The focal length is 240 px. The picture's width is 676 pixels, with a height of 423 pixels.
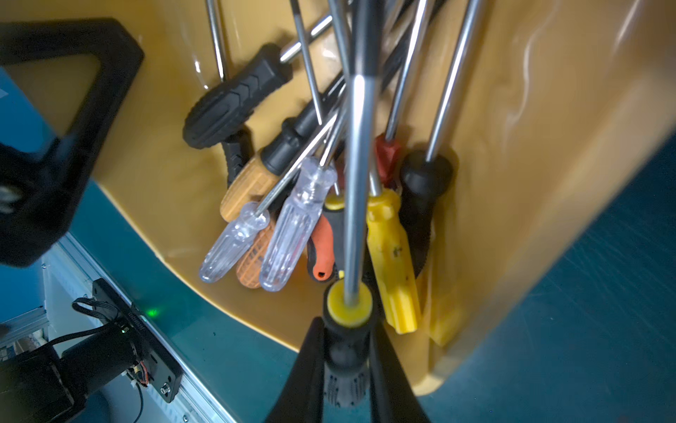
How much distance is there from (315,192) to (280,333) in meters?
0.089

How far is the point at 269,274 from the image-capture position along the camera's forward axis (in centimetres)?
12.8

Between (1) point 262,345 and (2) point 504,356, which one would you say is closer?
(2) point 504,356

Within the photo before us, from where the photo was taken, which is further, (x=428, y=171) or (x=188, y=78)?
(x=188, y=78)

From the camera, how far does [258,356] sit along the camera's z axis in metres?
0.244

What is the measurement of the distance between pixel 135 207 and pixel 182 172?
2.9 cm

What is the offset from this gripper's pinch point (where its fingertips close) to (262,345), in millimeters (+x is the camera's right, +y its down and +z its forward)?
(-75, 80, 143)

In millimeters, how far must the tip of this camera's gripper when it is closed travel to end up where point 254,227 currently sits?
71

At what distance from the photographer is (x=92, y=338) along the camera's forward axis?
0.310m

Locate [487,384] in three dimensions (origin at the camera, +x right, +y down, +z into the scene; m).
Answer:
(0.098, 0.108, 0.153)

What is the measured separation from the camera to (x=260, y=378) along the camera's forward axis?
0.251 metres

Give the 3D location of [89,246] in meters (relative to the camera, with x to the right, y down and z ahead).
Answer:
(-0.373, 0.058, 0.358)

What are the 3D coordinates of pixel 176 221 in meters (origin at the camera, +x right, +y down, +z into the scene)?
(-0.095, 0.009, 0.140)

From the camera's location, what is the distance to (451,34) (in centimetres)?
8.5

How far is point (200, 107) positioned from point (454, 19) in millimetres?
118

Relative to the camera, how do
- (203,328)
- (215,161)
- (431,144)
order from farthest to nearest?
(203,328) > (215,161) > (431,144)

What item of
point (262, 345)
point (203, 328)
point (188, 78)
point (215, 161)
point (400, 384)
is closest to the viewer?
point (400, 384)

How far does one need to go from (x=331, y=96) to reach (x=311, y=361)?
94mm

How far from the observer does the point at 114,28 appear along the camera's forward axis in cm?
8.4

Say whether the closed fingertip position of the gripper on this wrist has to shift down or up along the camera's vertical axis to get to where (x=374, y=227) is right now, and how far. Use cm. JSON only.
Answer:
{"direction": "up", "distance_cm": 4.2}

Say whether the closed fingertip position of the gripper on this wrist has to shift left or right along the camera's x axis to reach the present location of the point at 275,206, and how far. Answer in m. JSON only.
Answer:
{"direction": "left", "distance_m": 0.034}

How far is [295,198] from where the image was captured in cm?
11.2

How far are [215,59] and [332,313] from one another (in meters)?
0.126

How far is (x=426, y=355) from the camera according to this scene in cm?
10.5

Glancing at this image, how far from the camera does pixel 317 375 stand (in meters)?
0.064

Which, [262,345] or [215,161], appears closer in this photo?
[215,161]

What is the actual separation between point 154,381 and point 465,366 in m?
0.419
